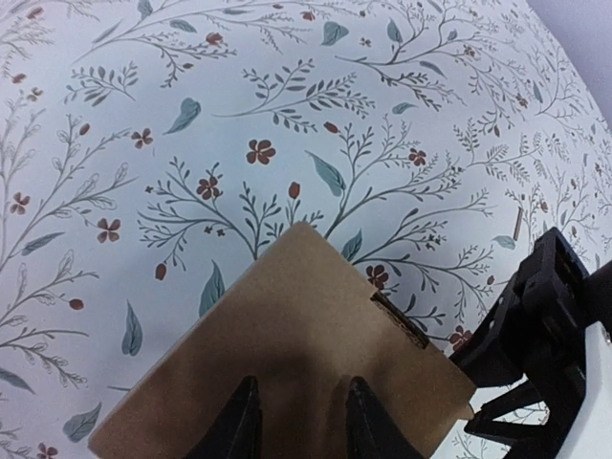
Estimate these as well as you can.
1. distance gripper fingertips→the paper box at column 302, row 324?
approximately 2.2 cm
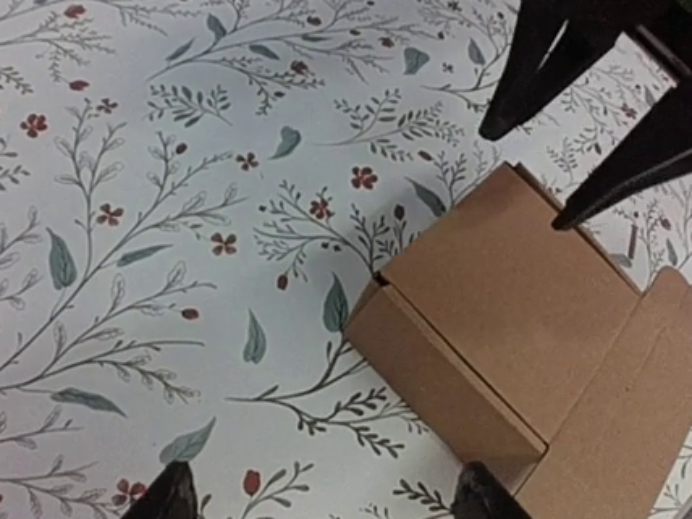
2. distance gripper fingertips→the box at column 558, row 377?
approximately 15.7 cm
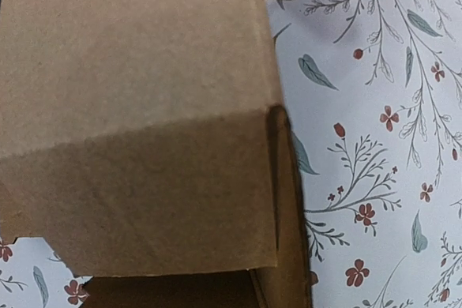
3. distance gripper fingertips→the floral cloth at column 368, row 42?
approximately 16.2 cm
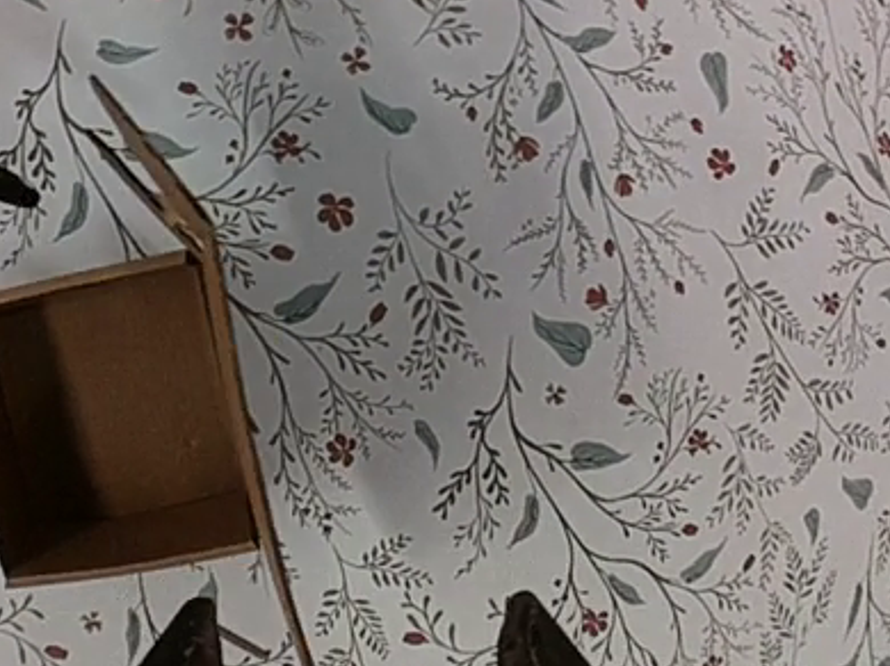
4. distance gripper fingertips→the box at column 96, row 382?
approximately 24.9 cm
